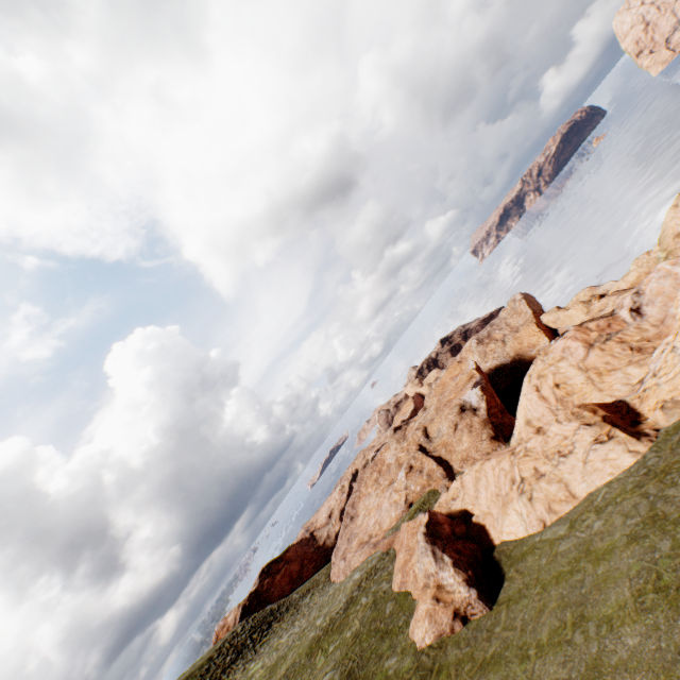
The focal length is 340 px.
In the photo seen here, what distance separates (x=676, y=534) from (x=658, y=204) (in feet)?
247

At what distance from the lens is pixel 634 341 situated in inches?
914

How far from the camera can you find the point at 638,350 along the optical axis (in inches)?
894

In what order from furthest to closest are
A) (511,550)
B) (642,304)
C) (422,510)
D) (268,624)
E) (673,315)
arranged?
(268,624) → (422,510) → (642,304) → (673,315) → (511,550)

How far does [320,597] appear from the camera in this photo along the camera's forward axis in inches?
1609

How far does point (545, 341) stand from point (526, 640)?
52.8 m

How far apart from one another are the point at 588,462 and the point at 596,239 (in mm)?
78467

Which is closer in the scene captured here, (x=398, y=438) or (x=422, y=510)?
(x=422, y=510)

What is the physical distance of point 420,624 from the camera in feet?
61.4

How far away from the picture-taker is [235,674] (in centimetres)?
3762

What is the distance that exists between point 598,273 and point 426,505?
56320 millimetres

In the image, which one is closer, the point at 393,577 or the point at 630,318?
the point at 630,318

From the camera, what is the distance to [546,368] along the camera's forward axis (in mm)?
27125

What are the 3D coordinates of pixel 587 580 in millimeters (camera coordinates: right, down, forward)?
(8917, 8687, 12273)

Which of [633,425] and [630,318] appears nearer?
[633,425]

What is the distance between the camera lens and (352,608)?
1115 inches

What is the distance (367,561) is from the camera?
3566 cm

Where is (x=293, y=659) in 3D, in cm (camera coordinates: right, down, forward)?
(-377, 2603, 2772)

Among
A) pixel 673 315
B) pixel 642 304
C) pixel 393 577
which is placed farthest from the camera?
pixel 393 577

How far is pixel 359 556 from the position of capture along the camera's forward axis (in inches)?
1556

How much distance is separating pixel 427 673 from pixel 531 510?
31.8ft

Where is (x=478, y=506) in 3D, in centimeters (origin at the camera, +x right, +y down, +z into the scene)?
(1048, 1257, 2570)

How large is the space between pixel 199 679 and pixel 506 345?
222 feet
